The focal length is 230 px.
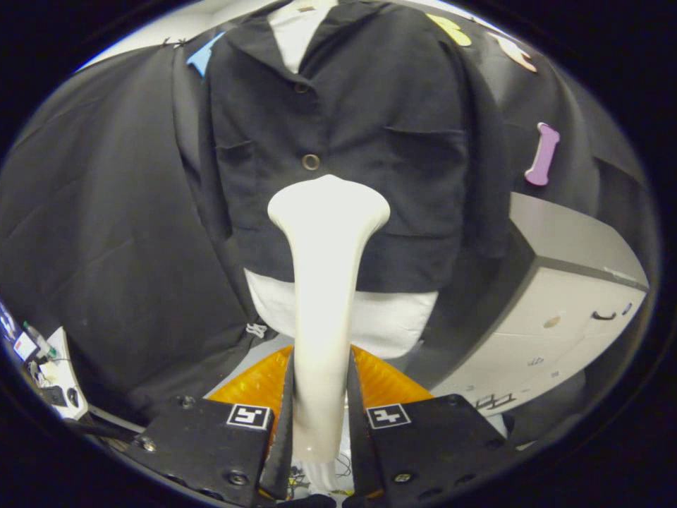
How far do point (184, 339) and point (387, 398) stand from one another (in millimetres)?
1139

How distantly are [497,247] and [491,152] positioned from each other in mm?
139

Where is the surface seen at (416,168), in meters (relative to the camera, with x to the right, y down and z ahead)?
(0.087, -0.107, 0.224)

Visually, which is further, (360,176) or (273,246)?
(273,246)

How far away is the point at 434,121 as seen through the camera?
7.62 inches

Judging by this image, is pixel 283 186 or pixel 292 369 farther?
pixel 283 186

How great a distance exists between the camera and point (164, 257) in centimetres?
70.8

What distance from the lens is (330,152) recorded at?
23.5cm

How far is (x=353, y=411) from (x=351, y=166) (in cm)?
25.1

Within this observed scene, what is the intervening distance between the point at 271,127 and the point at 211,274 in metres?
0.884

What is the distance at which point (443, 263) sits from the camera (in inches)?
10.45

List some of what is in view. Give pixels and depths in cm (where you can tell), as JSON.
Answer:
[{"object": "pale grey cabinet", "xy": [572, 283]}, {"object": "cream-white plastic garment steamer", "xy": [325, 296], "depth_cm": 12.8}]

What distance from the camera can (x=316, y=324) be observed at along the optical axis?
4.75 inches

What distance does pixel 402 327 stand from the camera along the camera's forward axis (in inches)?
12.57

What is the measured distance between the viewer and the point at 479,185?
0.232 m

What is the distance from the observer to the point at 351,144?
227 millimetres

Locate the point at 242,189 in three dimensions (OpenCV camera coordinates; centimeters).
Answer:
(-13.0, -10.2, 28.1)

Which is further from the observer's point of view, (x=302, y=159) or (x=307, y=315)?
(x=302, y=159)
